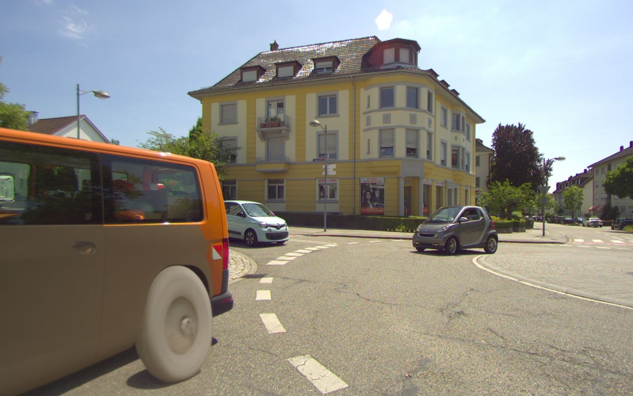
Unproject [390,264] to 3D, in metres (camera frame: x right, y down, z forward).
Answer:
(1.81, 1.55, 8.56)

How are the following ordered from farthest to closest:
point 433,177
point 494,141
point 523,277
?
point 494,141 > point 433,177 > point 523,277

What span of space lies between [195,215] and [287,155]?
2617 centimetres

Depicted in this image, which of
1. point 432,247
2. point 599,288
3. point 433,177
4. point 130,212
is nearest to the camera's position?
point 130,212

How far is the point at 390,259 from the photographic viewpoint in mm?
9550

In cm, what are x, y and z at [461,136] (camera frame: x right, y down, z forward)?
(1440, -589, 3514)

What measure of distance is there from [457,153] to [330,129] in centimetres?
1396

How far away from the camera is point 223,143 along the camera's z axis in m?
32.0

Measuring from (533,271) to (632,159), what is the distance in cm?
4527

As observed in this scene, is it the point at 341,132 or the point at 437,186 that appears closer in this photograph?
the point at 341,132

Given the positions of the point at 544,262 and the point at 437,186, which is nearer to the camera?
the point at 544,262

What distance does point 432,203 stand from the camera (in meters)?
30.2

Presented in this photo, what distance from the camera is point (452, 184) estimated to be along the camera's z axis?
35140mm

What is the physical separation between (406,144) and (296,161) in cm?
887

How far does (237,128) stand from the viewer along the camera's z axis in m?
31.2

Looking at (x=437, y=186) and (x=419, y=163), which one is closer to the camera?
(x=419, y=163)

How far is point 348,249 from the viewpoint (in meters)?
11.5

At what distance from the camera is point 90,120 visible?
143ft

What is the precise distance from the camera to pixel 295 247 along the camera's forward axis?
11.8 m

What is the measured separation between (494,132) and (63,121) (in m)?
54.9

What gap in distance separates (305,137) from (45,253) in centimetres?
2708

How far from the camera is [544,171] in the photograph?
48.6 m

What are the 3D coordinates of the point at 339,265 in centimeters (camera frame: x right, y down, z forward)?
(57, 156, 853)
